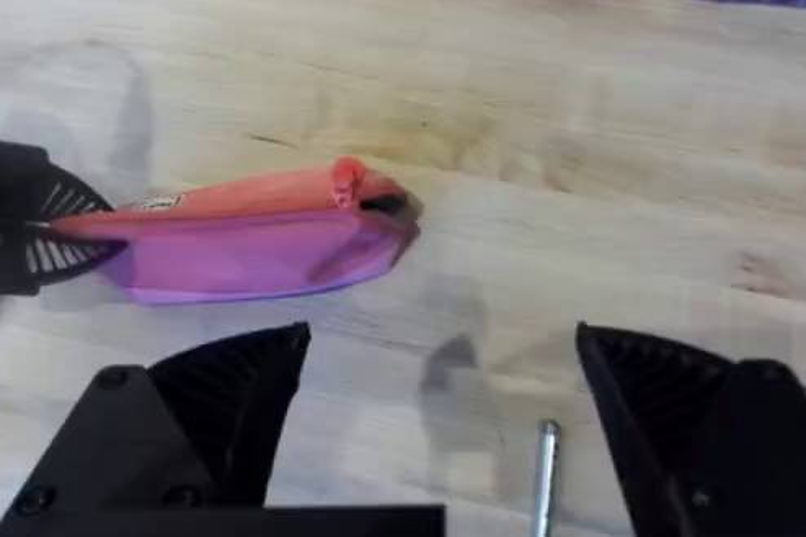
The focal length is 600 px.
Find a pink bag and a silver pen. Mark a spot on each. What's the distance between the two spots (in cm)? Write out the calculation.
Pink bag: pixel (287, 234), depth ≈ 37.1 cm
Silver pen: pixel (549, 428), depth ≈ 40.5 cm
Difference in the image plane ≈ 21.2 cm
Depth difference = 40.5 − 37.1 = 3.4 cm
Straight-line distance = √(difference in the image plane² + depth difference²) = √(21.2² + 3.4²) = 21.5 cm
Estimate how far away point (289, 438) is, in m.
0.431
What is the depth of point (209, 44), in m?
0.479
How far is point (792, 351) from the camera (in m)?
0.401
